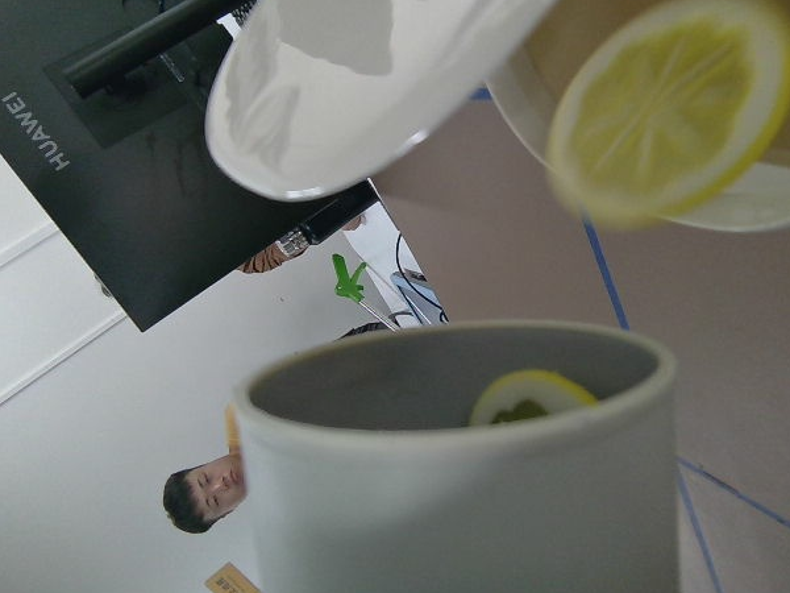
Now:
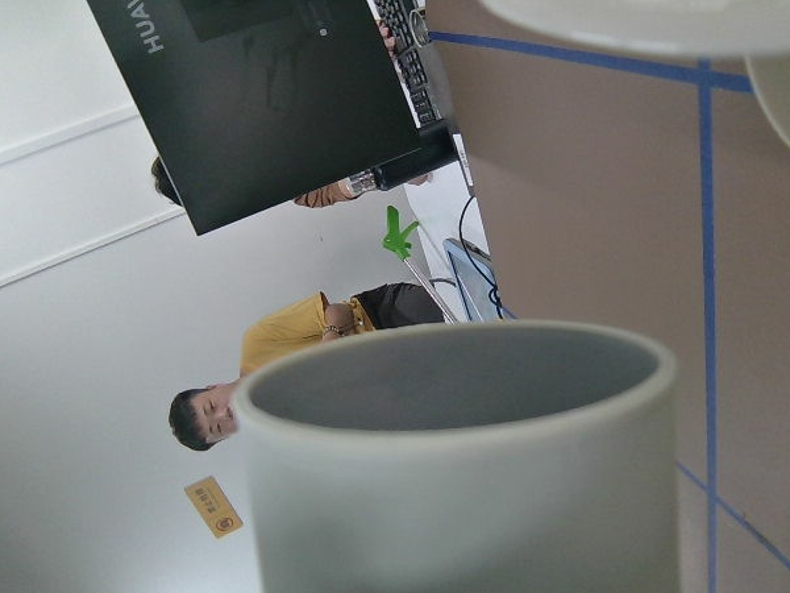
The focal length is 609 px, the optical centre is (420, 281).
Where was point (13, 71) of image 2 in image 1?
out of view
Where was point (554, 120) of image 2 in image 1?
[442, 150]
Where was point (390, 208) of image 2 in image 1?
[335, 257]
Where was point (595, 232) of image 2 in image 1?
[505, 241]
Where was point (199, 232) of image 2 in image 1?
[143, 327]
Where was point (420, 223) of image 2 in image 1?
[367, 263]
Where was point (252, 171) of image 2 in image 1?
[181, 258]
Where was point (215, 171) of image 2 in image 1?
[145, 266]
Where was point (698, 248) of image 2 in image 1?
[586, 237]
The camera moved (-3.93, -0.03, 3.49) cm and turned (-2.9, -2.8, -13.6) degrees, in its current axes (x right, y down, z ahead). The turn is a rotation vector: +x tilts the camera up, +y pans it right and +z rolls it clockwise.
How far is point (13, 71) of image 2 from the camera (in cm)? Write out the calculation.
Same point in image 1: out of view, so can't triangulate
Depth by eye ≈ 215.1 cm
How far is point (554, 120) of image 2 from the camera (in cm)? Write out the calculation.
Same point in image 1: (442, 150)
Lens distortion: small
Corrected for the turn = (442, 150) rotated by (2.9, 2.8, 13.6) degrees = (506, 130)
Parallax in x = 506 - 554 = -48 px
Pixels from centre = 506 - 420 = 86 px
Depth = (focal length × move right - pixels from centre × move ahead) / parallax = (609 × (-3.93) - 86 × 3.49) / (-48) = (-2393.37 - 300.14) / (-48) = -2693.51 / (-48) = 56.1 cm
